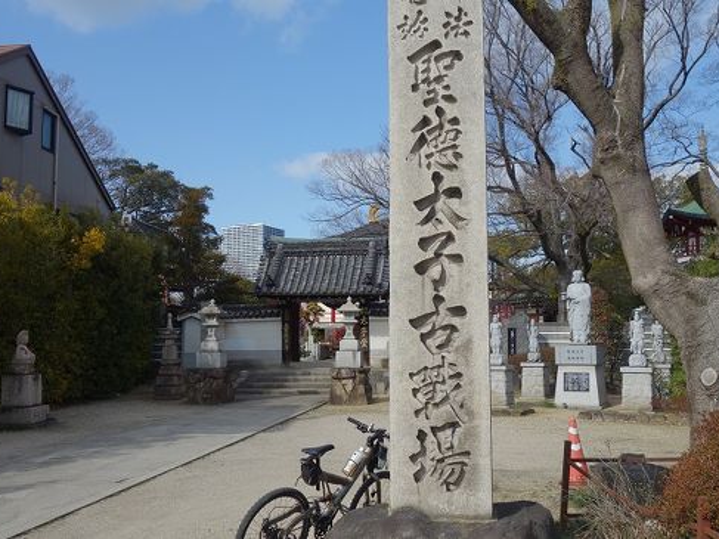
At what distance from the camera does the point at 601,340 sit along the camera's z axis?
20.2 m

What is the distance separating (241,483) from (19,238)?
806 cm

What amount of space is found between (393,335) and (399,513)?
3.43 ft

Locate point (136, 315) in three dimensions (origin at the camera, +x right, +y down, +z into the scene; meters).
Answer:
(-6.15, 1.26, 20.25)

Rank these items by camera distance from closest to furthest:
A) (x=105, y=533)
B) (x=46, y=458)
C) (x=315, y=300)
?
1. (x=105, y=533)
2. (x=46, y=458)
3. (x=315, y=300)

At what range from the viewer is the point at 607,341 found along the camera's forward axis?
20.6 m

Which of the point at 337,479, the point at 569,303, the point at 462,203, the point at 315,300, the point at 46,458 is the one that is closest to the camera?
the point at 462,203

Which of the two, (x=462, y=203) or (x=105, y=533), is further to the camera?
(x=105, y=533)

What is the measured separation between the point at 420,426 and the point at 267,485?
4.45 metres

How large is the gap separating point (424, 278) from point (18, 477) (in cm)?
667

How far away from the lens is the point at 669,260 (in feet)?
19.5

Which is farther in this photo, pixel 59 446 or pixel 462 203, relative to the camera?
pixel 59 446

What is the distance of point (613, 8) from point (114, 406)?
46.3 ft

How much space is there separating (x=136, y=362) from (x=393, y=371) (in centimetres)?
1733

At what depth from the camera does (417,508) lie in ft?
14.2

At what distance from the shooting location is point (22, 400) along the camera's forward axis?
1298 centimetres

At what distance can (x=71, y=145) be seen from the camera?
25856 mm

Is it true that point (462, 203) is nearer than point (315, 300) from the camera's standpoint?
Yes

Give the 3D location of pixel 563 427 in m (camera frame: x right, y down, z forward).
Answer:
(3.82, 2.96, 13.43)

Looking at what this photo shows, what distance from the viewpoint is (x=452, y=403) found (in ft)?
14.2

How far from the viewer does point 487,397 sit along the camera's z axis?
4.27 m

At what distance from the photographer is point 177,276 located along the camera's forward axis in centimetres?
2949

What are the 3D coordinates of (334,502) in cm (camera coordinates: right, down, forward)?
(-18, 170, 528)
